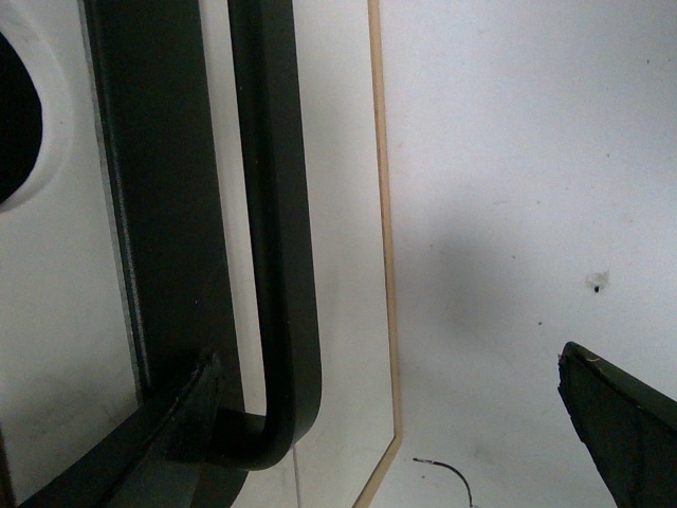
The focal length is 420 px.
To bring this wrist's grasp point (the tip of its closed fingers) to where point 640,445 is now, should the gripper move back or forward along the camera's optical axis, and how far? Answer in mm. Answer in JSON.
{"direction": "back", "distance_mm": 25}

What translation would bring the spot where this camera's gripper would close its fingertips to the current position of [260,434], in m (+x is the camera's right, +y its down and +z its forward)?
(-0.026, 0.018, -0.007)

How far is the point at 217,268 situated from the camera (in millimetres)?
105

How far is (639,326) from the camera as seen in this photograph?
20.1 centimetres

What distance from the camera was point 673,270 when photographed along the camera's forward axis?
0.19m

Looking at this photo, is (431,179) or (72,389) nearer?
(72,389)

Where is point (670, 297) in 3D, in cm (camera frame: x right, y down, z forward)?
(15.4, 1.8, 19.4)

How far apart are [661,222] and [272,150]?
194 mm

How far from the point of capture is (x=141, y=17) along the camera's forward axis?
86 millimetres

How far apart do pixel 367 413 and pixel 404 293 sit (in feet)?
0.24

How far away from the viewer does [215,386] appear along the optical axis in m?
0.10

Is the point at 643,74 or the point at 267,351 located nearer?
the point at 267,351

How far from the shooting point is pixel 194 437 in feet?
0.28

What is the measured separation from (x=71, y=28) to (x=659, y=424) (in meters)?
0.13

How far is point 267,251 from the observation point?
0.08 meters

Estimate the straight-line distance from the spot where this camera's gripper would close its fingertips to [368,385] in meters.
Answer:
0.12

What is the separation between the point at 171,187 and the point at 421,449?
23.4 cm

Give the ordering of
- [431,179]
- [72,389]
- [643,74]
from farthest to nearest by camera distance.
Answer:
1. [431,179]
2. [643,74]
3. [72,389]

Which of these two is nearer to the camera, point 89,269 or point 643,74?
point 89,269

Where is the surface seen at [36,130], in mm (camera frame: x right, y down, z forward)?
(-55, -24, 77)

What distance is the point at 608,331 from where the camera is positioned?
207mm

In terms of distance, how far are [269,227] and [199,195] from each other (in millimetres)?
27

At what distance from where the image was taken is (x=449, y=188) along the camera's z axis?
0.755 ft

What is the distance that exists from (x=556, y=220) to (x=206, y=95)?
178mm

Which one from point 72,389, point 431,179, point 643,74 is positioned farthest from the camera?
point 431,179

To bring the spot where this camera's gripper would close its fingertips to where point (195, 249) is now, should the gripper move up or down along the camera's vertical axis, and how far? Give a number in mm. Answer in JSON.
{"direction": "up", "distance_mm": 24}

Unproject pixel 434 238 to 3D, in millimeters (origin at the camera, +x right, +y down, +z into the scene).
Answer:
(54, -12, 238)
